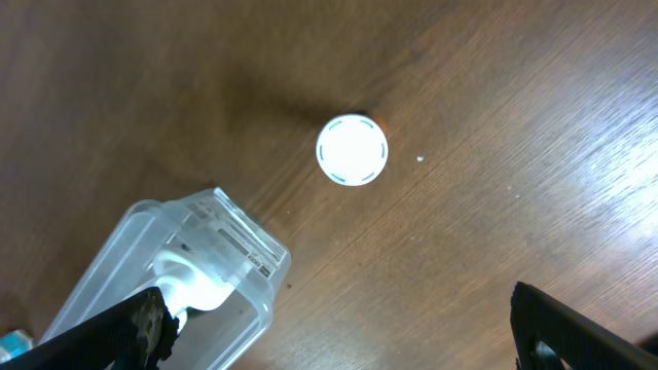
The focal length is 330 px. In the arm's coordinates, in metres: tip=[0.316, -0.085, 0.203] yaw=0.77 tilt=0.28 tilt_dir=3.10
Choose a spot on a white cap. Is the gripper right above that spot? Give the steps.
White cap: pixel (353, 145)
Where the gripper would land: (372, 172)
Error right in the image ≈ -0.017 m
Error up in the image ≈ 0.023 m
Image right, in the arm's axes = (cos(yaw), sin(yaw)) = (cos(0.77), sin(0.77)) = (0.718, 0.696)
Image up, in the arm's axes = (-sin(yaw), cos(yaw)) = (-0.696, 0.718)
Move = error right · image right + error up · image up = -0.017 · (0.718, 0.696) + 0.023 · (-0.696, 0.718) = (-0.028, 0.005) m
Goal = tip + move = (0.316, -0.085) + (-0.028, 0.005) = (0.288, -0.080) m
Distance to move = √((-0.028)² + 0.005²) = 0.028 m
Lined up (within 0.02 m)? 0.028 ≥ 0.02, so no
